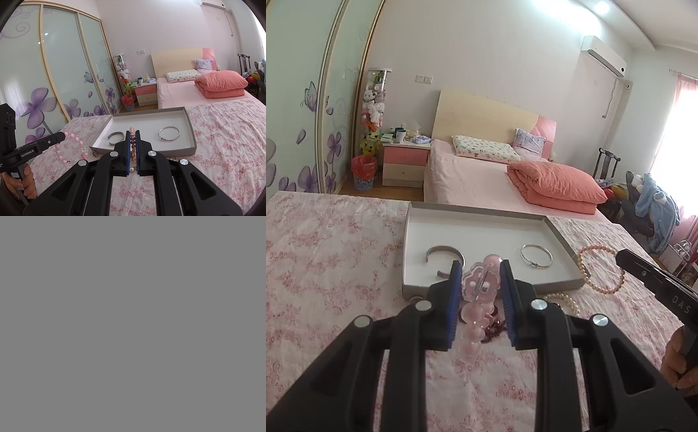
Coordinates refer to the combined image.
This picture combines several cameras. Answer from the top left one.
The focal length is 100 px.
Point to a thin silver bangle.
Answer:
[168, 134]

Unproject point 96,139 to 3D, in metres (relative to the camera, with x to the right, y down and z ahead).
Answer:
(-0.133, 0.118, 0.350)

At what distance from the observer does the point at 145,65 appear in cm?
211.0

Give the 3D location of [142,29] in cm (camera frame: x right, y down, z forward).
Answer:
(21.6, -167.7, 171.9)

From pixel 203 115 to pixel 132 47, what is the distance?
214.6 centimetres

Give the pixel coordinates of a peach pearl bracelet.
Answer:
(133, 146)

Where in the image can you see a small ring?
(95,154)

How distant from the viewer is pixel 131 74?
227.0cm

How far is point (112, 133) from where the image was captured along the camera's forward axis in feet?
1.252

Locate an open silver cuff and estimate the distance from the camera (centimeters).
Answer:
[116, 135], 37.9 centimeters

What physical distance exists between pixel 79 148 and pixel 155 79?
1.965 m

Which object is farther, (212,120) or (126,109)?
(126,109)

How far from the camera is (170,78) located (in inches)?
66.37

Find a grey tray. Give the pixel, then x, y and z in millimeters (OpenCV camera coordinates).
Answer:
(190,127), at (180, 60, 282)

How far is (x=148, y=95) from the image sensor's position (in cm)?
204.3

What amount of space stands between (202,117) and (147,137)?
0.224 m

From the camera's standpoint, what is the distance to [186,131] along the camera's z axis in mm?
294

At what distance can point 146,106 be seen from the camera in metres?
2.132

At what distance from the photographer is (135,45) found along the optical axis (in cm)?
193.8

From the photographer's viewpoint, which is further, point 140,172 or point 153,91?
point 153,91

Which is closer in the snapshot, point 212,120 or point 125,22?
point 212,120

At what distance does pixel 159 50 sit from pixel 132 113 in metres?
1.986
